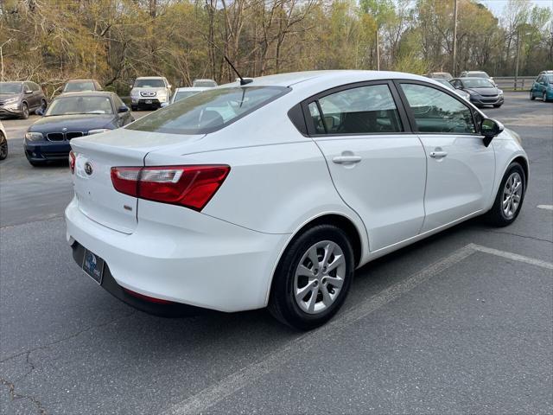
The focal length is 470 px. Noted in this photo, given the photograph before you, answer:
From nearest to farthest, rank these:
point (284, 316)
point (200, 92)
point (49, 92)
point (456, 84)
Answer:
1. point (284, 316)
2. point (200, 92)
3. point (456, 84)
4. point (49, 92)

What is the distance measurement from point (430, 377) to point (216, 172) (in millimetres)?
1620

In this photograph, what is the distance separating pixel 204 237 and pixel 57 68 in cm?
3080

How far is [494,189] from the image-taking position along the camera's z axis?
15.1 ft

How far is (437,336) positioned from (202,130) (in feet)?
6.40

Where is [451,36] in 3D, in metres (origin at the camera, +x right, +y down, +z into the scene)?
(21.97, -21.42, 58.59)

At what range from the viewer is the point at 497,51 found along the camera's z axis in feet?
200

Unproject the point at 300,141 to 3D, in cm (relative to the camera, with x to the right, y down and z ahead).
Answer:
(15, -40, 285)

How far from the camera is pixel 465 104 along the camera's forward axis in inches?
168

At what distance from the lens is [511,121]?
1656 cm

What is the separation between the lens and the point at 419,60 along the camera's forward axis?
3891 cm

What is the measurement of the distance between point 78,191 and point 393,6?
63129 millimetres

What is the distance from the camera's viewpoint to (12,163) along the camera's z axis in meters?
9.88

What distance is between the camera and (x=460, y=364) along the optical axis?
8.79 ft

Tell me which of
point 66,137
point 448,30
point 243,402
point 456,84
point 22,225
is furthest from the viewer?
point 448,30

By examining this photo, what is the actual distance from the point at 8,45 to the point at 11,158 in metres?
20.9

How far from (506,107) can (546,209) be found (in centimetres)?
2002

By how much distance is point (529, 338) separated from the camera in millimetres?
2922

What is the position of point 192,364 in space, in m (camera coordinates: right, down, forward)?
(-0.49, 0.92, 2.74)

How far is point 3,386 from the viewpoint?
2.57 meters

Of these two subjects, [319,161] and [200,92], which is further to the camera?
[200,92]

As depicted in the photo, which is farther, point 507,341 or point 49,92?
point 49,92

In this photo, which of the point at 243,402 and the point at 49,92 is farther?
the point at 49,92
